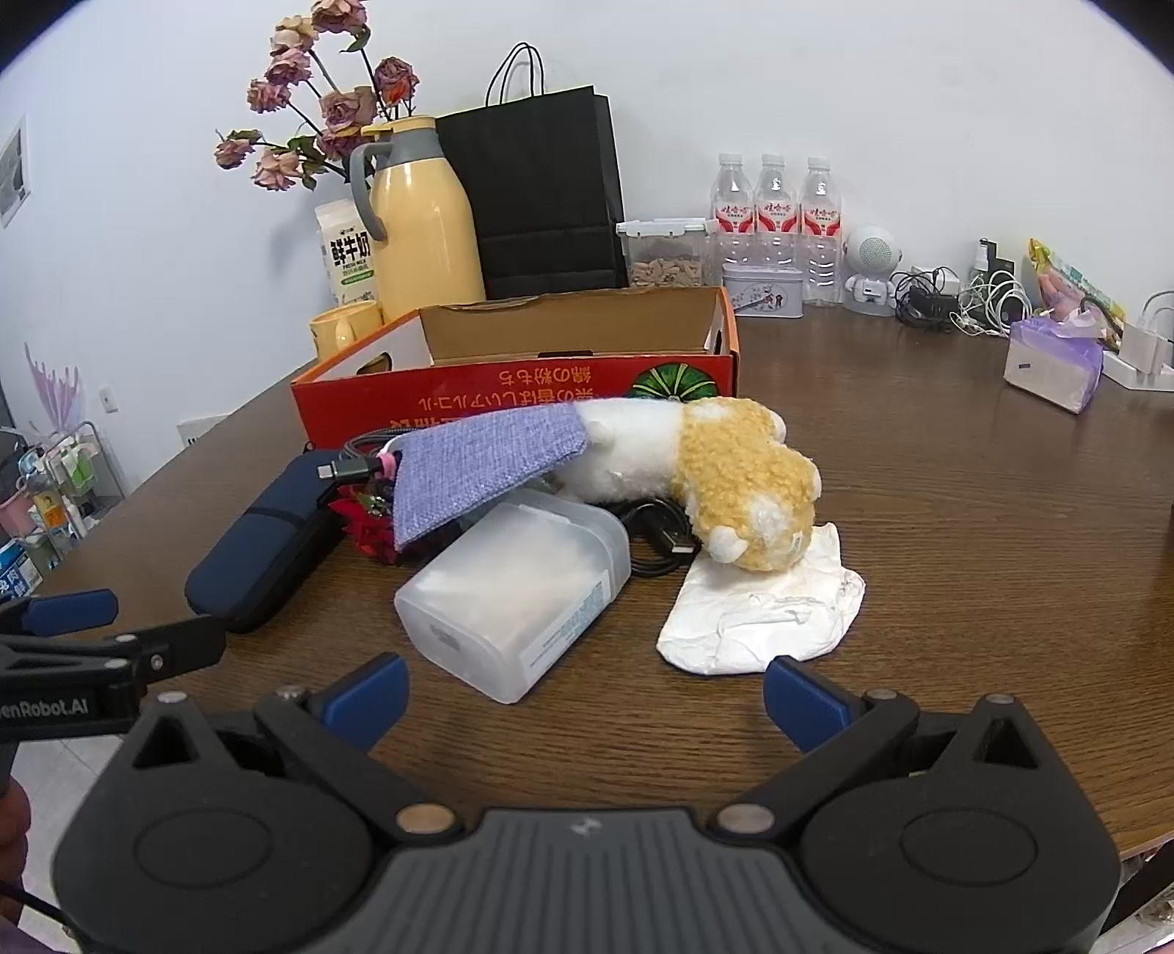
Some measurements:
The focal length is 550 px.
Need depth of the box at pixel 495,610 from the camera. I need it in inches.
7.8 in.
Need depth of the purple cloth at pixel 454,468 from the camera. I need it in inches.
9.7 in.
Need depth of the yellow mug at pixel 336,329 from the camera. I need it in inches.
22.6 in.
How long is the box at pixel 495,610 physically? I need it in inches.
3.7 in.
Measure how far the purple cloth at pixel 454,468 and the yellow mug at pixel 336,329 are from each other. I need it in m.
0.460 m.
